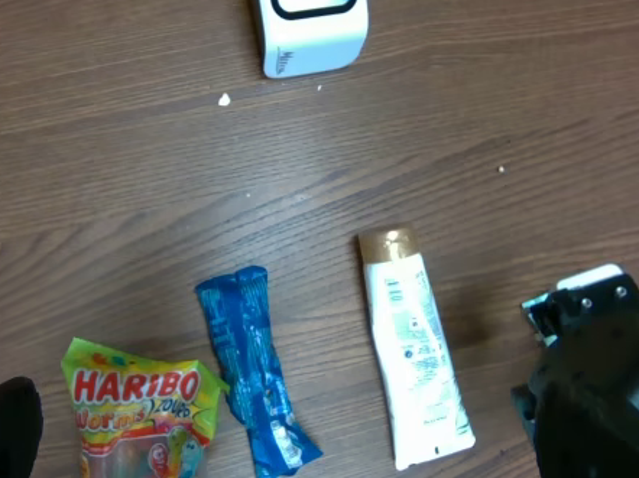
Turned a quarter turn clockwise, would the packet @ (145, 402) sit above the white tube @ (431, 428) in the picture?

yes

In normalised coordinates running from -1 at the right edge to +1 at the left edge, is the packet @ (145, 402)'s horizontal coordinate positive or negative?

positive

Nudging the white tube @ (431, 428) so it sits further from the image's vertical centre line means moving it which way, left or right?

right

